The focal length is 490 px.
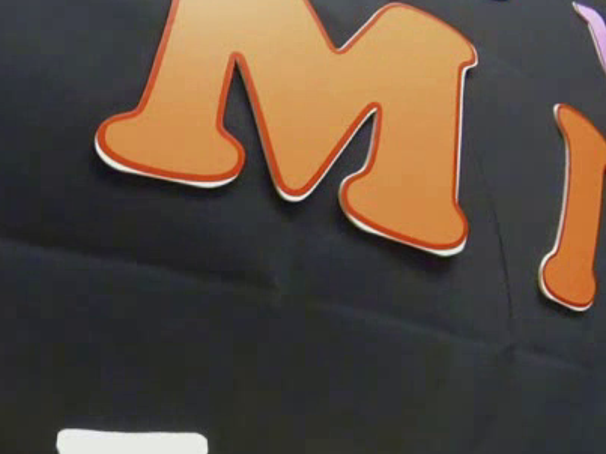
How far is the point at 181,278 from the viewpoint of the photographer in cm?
38.5

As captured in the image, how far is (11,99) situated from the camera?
1.123 ft

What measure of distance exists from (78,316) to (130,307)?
0.043 meters

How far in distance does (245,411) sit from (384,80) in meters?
0.399

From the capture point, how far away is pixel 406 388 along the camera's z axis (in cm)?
47.5

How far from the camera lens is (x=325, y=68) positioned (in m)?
0.462

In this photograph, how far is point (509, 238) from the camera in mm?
537

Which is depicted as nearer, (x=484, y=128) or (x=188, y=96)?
(x=188, y=96)

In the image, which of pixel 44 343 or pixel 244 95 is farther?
pixel 244 95

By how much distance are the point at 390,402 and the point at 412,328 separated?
0.286 ft

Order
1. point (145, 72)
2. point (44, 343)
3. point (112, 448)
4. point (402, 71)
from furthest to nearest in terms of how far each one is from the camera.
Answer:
point (402, 71) → point (145, 72) → point (44, 343) → point (112, 448)

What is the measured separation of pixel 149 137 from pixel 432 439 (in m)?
0.455

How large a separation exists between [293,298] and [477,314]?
23.0cm

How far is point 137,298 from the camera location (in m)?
0.369

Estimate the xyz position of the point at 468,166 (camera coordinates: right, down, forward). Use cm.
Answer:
(19.3, -8.6, 52.7)

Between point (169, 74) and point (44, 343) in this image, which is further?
point (169, 74)

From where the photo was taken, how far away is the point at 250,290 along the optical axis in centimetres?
40.9

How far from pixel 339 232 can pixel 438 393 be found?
23.0 cm

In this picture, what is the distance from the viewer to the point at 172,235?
1.263 ft

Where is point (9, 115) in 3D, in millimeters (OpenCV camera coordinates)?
(-228, -120, 341)

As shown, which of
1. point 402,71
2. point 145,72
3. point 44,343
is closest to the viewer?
point 44,343

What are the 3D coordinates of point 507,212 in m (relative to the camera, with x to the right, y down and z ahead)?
(0.249, -0.034, 0.543)

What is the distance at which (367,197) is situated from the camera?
17.95 inches
